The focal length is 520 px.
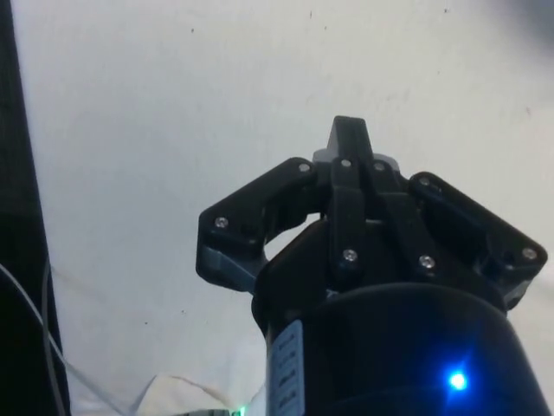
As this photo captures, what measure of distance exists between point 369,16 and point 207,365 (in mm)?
524

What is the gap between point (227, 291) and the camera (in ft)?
2.301

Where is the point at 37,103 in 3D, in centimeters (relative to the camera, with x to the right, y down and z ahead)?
(-25.7, -12.1, 56.6)

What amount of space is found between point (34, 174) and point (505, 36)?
53.0 centimetres

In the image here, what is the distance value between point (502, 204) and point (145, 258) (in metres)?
0.441

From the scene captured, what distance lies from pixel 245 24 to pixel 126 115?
0.532 ft

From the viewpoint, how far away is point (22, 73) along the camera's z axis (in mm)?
549

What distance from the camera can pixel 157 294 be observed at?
70.6cm

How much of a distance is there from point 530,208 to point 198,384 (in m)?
0.519

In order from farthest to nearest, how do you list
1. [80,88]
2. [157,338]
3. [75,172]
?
[157,338] → [75,172] → [80,88]

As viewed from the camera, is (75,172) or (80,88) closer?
(80,88)

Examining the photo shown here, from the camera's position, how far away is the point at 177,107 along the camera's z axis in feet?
1.854

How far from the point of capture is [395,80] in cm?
54.5

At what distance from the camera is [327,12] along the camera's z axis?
51.0 cm

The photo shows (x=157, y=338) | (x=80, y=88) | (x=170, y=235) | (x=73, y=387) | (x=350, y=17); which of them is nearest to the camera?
(x=350, y=17)

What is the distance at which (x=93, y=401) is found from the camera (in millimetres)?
817

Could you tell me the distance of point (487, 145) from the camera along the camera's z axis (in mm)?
583

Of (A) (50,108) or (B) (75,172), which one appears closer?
(A) (50,108)

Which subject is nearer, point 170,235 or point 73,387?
point 170,235

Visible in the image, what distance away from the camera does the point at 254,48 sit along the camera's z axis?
0.530 meters

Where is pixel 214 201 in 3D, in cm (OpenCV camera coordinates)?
(-7.7, -1.9, 62.7)

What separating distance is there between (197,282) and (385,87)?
34.1 centimetres

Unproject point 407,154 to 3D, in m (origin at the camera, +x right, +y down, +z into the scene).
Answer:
(0.144, -0.070, 0.590)
